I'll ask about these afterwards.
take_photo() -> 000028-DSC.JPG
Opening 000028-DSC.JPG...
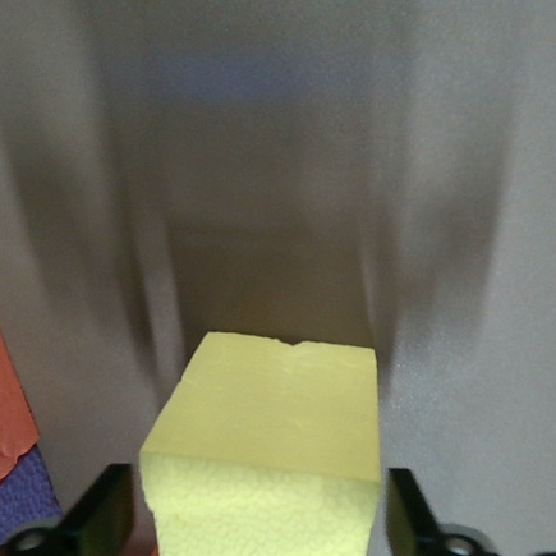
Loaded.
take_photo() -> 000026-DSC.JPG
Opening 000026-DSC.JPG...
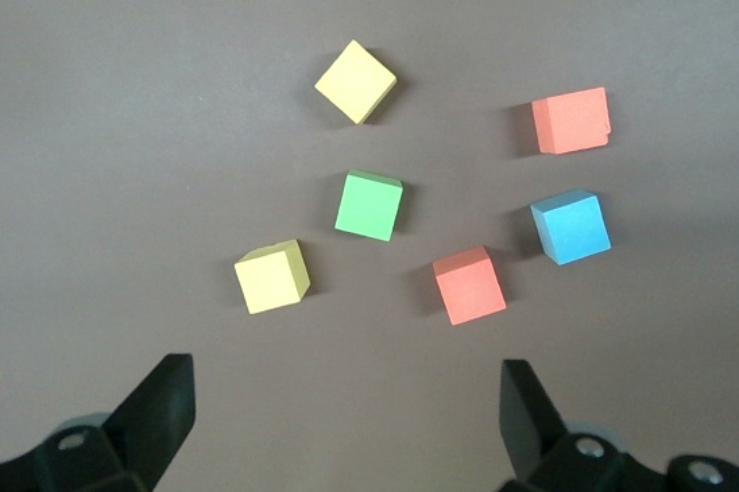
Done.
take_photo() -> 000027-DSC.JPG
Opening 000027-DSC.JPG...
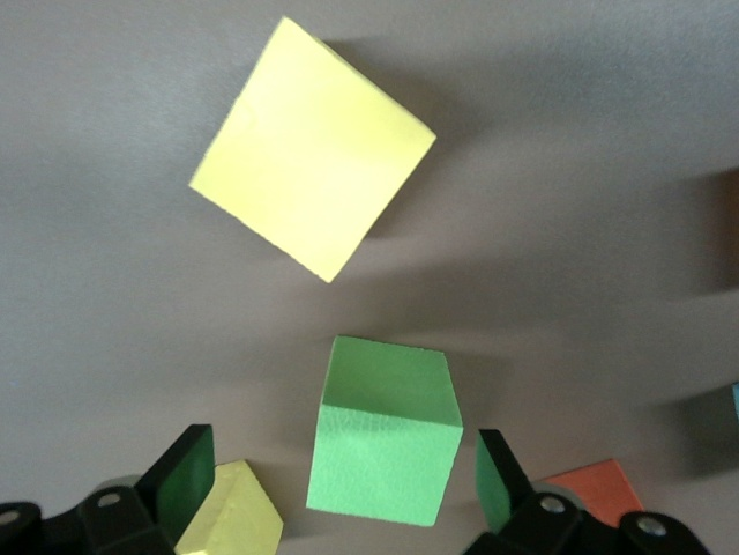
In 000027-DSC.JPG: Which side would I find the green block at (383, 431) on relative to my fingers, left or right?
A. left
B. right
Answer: B
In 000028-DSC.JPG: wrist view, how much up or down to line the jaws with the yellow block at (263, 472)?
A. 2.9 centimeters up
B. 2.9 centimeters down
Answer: A
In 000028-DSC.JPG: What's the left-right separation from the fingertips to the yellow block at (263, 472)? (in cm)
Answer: 0.4 centimeters right
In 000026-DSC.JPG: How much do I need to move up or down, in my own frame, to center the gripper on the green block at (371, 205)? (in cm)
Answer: 1.0 centimeters up
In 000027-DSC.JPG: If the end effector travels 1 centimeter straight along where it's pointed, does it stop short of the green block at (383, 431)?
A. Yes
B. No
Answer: A
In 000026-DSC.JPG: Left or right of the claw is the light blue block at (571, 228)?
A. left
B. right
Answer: B
